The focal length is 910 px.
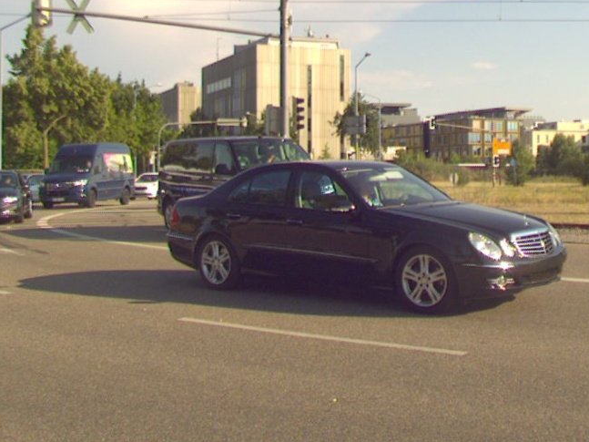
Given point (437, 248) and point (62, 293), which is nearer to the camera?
point (437, 248)

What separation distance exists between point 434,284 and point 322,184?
267 cm

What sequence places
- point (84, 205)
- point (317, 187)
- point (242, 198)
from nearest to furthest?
point (242, 198) → point (317, 187) → point (84, 205)

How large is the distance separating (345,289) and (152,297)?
2.71 metres

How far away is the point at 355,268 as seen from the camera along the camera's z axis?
8.91 meters

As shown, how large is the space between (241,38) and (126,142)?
53.9 m

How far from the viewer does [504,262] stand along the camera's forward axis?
894 centimetres

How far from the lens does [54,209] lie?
119ft

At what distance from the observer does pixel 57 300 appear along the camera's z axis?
10.4 metres

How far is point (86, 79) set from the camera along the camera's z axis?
184 feet

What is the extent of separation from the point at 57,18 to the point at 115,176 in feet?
38.9

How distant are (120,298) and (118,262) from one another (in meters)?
4.73

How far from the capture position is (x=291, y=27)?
93.8ft

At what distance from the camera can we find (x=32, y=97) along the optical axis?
5450 cm

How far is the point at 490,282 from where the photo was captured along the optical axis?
876cm

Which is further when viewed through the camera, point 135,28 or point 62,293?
point 135,28

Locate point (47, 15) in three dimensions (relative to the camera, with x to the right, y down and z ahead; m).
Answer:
(-7.45, -6.09, 27.84)

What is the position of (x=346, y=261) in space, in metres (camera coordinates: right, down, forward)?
(0.53, 0.38, 9.09)

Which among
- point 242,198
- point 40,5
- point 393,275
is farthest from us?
point 40,5

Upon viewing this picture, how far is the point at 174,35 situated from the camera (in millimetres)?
28269

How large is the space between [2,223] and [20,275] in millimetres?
12101

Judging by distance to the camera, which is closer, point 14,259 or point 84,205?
point 14,259

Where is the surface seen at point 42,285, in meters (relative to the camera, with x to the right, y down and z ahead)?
(-3.23, 0.78, 12.13)
